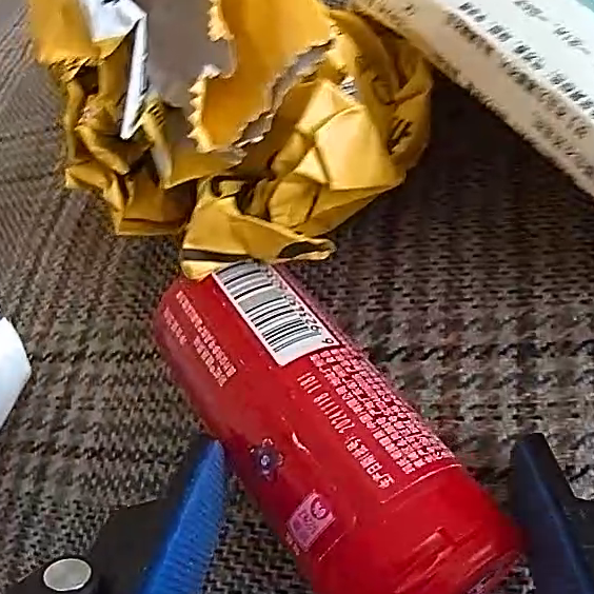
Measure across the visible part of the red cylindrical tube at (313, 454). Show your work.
Real span: about 3.3 cm
Edge pixels: (255, 500), (395, 391)
Span in the image = sqrt((395 - 255)^2 + (500 - 391)^2) = 177 px
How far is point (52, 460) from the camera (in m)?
0.155
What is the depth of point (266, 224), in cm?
12.5
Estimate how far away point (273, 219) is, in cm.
12.6
